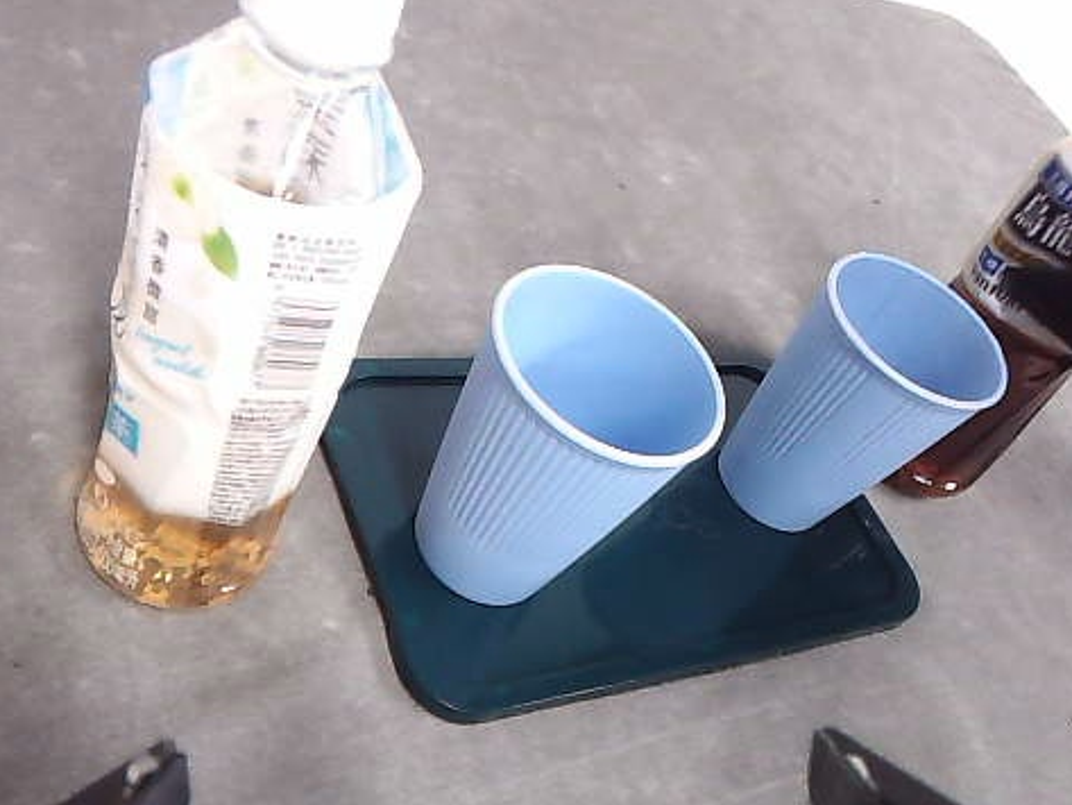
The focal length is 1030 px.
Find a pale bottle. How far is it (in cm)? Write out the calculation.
Position in the image: (250, 314)
Edge pixels: (118, 262), (373, 305)
Size in pixels = sqrt((373 - 118)**2 + (305 - 262)**2) = 259 px
True size ~ 6.3 cm
Depth = focal length * true size / size in pixels = 1030 * 6.3 / 259 = 25.1 cm
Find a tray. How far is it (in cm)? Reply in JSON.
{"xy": [667, 617], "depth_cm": 43.7}
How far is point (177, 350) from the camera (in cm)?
25.8
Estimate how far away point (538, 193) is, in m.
0.58
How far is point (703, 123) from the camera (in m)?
0.71
